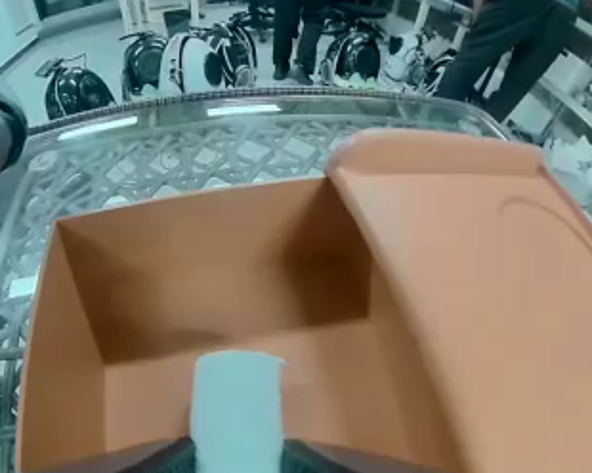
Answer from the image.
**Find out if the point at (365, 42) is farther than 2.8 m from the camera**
no

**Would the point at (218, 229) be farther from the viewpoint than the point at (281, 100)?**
no

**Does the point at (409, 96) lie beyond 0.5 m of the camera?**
no

